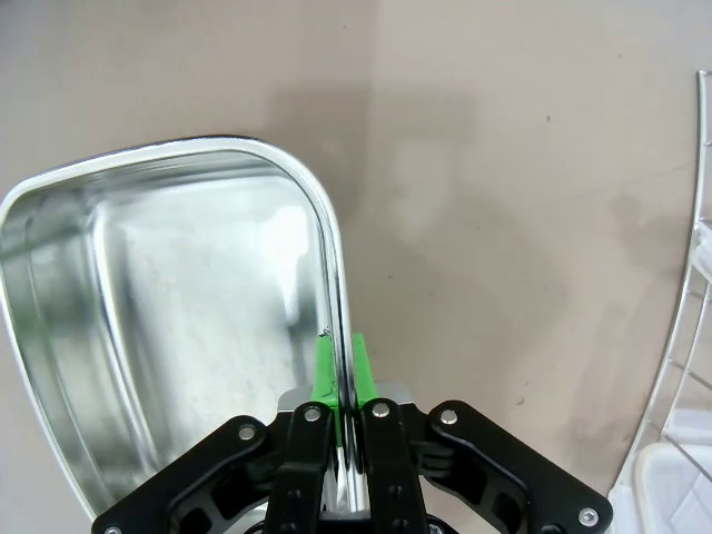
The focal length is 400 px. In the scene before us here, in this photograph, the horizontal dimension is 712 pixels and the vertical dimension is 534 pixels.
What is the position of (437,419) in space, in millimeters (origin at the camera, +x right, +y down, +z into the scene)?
(20, 38, 99)

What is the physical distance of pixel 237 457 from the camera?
8.8cm

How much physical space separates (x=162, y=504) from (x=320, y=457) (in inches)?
1.52

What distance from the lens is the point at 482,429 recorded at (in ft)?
0.31

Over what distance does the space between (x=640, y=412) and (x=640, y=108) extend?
0.15 m

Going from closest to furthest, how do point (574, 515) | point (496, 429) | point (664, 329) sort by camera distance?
point (574, 515), point (496, 429), point (664, 329)

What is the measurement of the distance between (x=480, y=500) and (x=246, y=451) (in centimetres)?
6.0

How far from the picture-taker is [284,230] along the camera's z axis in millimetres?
153

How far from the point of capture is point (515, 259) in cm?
15.6

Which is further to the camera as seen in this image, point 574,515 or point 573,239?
point 573,239

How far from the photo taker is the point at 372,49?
0.455ft

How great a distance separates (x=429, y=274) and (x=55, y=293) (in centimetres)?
17.1

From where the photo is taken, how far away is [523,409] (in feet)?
0.56

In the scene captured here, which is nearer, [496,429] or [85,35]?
[496,429]

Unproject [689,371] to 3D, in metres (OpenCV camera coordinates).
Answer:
(0.183, 0.054, 0.167)

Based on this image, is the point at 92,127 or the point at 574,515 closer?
the point at 574,515

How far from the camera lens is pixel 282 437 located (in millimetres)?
98

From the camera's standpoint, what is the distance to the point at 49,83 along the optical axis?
0.14 metres

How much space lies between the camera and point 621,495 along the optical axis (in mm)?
127

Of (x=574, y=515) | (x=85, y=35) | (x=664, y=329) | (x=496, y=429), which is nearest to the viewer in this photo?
(x=574, y=515)

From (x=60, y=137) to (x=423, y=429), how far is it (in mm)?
195

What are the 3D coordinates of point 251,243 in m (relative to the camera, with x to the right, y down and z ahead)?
(-0.043, -0.012, 0.154)

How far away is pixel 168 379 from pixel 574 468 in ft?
0.70
